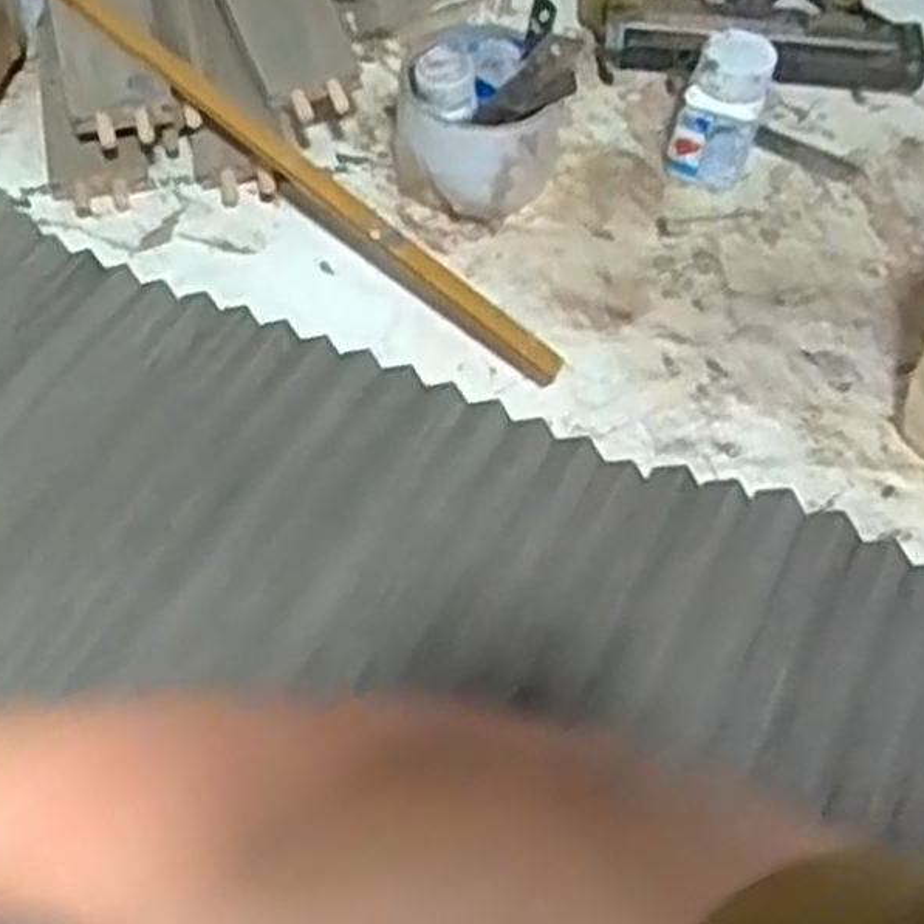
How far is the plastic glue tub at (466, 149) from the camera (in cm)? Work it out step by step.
Endpoints: (477, 24), (479, 222)
Actual span ≈ 10.2 cm
Span in the image = √((479 - 477)² + (222 - 24)²) = 198 px
Focal length ≈ 1240 px
Depth = focal length × actual span / span in the image = 1240 × 10.2 / 198 = 63.9 cm
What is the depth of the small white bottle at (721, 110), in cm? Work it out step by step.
Endpoints: (743, 29), (695, 186)
Actual span ≈ 8.3 cm
Span in the image = √((743 - 695)² + (186 - 29)²) = 164 px
Depth = focal length × actual span / span in the image = 1240 × 8.3 / 164 = 62.8 cm
